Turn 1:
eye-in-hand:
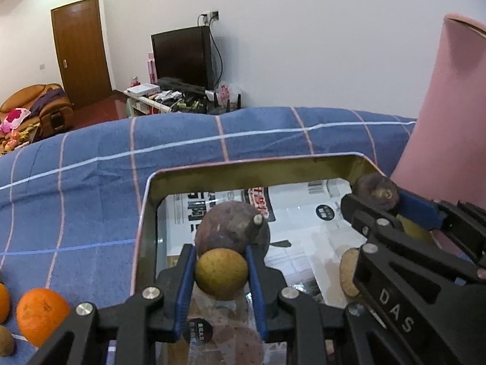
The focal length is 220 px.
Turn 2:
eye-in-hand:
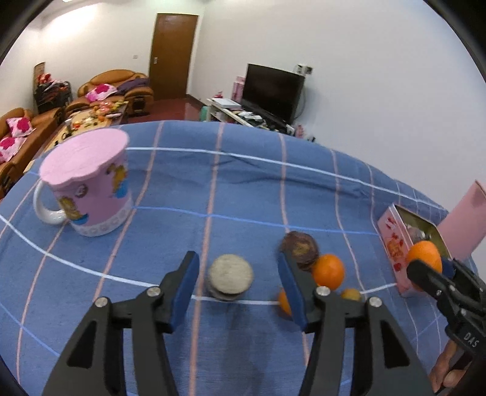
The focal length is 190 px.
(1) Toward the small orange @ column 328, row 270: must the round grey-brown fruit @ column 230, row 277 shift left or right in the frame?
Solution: Right
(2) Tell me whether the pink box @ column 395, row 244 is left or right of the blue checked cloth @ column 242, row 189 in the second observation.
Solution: Right
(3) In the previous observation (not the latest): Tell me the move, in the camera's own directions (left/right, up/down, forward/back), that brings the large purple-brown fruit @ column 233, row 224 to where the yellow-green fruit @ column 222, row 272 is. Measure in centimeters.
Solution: 0.7 centimetres to the left, 1.9 centimetres down, 3.0 centimetres back
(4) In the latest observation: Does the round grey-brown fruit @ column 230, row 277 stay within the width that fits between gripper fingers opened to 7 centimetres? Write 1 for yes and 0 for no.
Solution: 1
